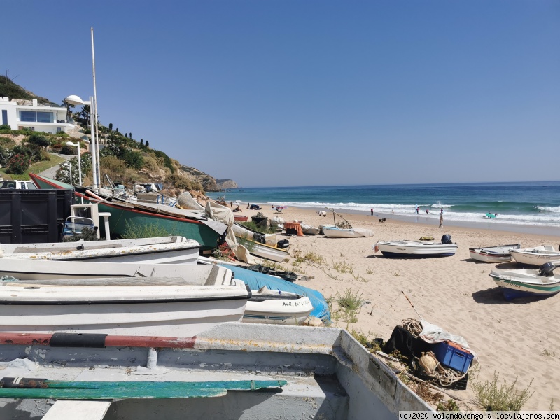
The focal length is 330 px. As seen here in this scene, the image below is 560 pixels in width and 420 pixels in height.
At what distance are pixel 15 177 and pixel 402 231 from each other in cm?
2457

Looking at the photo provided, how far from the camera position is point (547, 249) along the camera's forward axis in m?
12.3

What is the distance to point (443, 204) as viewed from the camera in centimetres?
5244

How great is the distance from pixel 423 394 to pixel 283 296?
2297mm

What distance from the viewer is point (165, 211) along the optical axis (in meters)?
8.65

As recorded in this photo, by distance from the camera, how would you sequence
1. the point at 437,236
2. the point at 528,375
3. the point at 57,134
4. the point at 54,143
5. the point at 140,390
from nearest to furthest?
the point at 140,390
the point at 528,375
the point at 437,236
the point at 54,143
the point at 57,134

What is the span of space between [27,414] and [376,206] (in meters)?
50.3

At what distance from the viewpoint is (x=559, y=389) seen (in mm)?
4777

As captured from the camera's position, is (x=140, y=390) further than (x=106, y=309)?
No

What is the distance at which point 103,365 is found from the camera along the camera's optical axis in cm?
321

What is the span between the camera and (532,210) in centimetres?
3969

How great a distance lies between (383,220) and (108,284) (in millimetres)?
27523

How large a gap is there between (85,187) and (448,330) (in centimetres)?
962

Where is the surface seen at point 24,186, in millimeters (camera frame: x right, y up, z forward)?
(-8739, 803, 11336)

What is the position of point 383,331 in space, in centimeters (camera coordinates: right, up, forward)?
(190, -222, 606)

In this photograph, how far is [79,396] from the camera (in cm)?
250

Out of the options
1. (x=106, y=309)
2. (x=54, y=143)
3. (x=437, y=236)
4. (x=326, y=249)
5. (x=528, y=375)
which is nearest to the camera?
(x=106, y=309)

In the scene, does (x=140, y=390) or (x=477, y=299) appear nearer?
(x=140, y=390)

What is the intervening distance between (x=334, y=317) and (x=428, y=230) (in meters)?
20.2

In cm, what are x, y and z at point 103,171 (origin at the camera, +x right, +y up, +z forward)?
(-1193, 263, 2242)

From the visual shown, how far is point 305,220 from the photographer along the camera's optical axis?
95.2 feet

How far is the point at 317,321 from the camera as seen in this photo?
17.5 feet

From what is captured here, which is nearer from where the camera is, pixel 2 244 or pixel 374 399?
pixel 374 399
